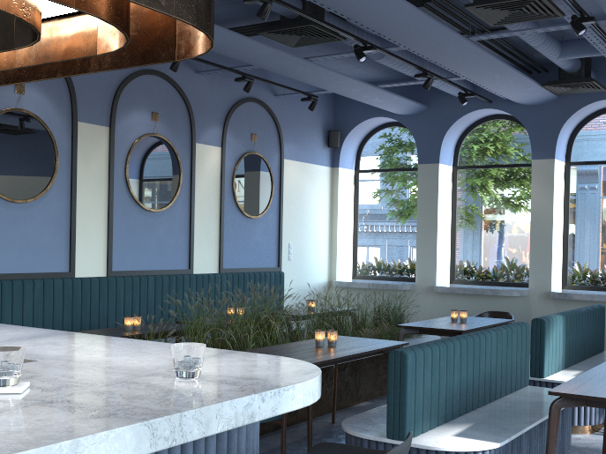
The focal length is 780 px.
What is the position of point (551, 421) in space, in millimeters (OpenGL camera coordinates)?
(1352, -1060, -4188)

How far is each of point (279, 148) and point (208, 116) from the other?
1.47 metres

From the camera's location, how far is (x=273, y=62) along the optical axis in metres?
8.12

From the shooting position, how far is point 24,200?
284 inches

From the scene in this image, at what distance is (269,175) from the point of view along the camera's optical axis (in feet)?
34.1

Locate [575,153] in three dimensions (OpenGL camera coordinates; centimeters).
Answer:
(359, 96, -1025)

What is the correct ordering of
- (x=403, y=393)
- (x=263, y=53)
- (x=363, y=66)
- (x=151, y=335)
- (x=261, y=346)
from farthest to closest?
(x=363, y=66), (x=263, y=53), (x=261, y=346), (x=151, y=335), (x=403, y=393)

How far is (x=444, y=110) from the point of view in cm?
1077

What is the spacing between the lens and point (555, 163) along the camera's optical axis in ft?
32.6

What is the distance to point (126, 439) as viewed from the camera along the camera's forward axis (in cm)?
179

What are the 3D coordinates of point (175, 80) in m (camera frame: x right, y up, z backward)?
(-1.44, 1.64, -8.90)

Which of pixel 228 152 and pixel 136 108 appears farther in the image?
pixel 228 152

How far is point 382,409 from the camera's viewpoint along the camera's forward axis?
16.7 ft

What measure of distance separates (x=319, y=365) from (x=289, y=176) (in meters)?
5.63

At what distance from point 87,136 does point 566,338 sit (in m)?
4.98

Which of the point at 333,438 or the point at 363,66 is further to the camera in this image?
the point at 363,66

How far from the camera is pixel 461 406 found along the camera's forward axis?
492cm

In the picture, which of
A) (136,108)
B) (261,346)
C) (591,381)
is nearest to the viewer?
(591,381)

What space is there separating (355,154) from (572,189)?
334cm

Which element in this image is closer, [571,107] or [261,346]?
[261,346]

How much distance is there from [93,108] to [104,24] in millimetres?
5258

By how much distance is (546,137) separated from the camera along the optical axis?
32.7 ft

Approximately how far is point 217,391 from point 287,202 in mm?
8564
